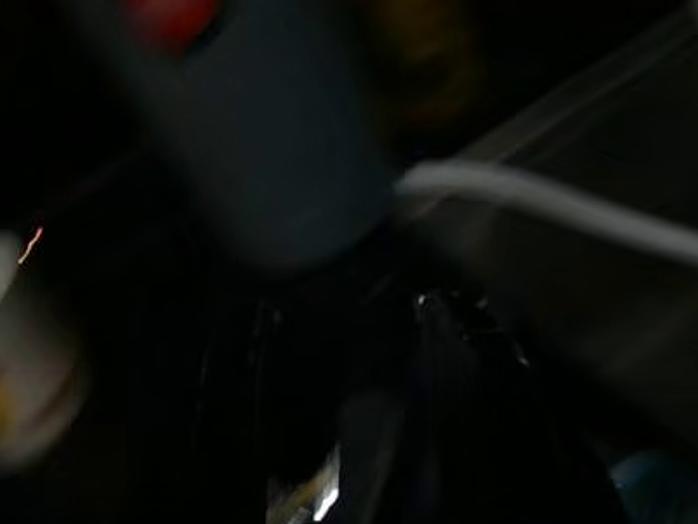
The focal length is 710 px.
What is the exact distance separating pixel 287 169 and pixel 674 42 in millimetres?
279

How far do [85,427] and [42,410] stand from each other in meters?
0.028

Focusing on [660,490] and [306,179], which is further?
[306,179]

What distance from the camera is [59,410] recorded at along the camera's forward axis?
334mm

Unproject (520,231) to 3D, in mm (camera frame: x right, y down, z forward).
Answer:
(96, -18, 406)

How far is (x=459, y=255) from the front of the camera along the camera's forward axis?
396mm

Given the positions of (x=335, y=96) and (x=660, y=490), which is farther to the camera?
(x=335, y=96)

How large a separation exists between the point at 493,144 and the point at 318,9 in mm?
159

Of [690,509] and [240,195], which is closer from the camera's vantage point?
[690,509]

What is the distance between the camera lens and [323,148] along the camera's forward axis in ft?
1.097

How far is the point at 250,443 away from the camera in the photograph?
0.258 feet

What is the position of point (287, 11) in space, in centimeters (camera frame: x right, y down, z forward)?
(-2.6, -10.7, 29.5)

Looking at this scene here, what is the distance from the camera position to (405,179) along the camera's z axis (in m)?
0.403

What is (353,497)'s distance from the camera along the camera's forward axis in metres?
0.207

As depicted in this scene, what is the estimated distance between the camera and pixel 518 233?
405 millimetres

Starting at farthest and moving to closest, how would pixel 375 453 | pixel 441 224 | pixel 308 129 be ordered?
pixel 441 224, pixel 308 129, pixel 375 453

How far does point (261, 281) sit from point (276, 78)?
4.70 inches

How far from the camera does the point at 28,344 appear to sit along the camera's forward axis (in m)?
0.314

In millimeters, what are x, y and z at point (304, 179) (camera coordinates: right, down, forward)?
(-21, -40, 337)

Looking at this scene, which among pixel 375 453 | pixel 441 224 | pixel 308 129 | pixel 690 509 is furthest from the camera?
pixel 441 224

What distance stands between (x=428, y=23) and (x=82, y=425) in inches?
11.19

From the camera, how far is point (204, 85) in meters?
0.292

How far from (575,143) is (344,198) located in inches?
6.51
